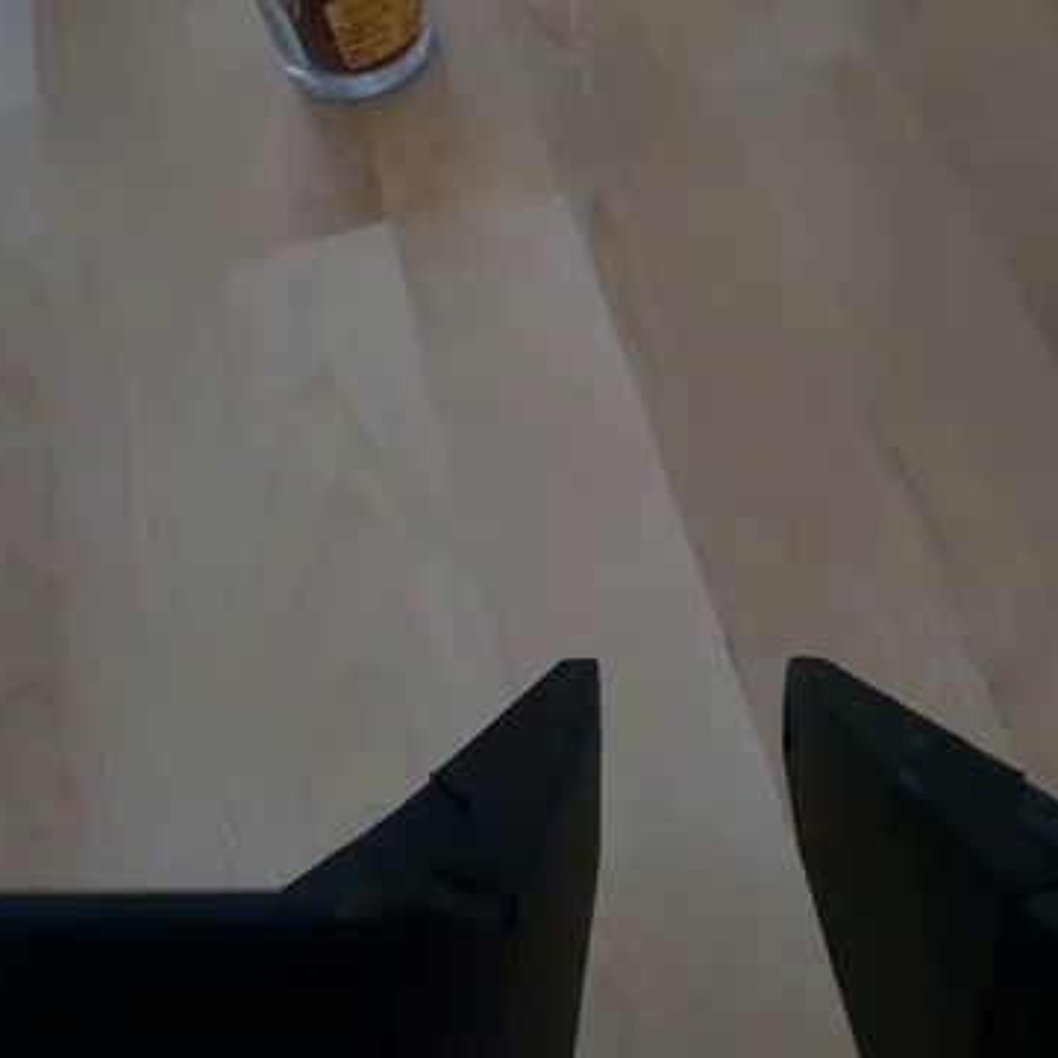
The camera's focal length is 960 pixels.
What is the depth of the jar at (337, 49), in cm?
23.7
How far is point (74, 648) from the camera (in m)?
0.195
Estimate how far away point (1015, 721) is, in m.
0.173
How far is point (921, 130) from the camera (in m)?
0.228
